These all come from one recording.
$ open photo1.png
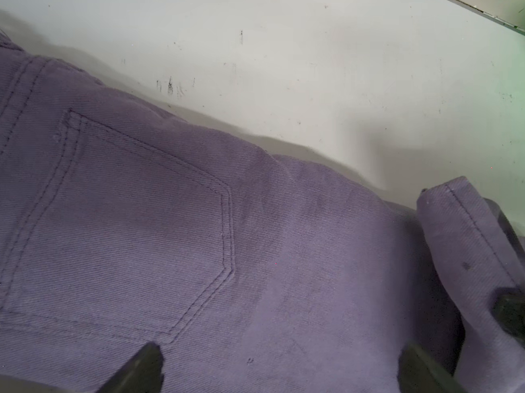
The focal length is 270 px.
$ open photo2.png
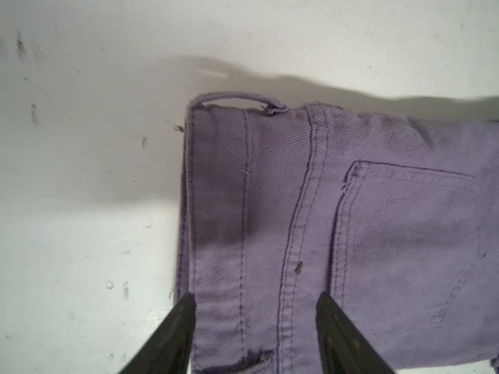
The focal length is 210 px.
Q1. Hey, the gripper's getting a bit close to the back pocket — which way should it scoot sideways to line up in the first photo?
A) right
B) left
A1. B) left

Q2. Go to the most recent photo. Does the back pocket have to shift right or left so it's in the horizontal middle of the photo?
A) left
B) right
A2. A) left

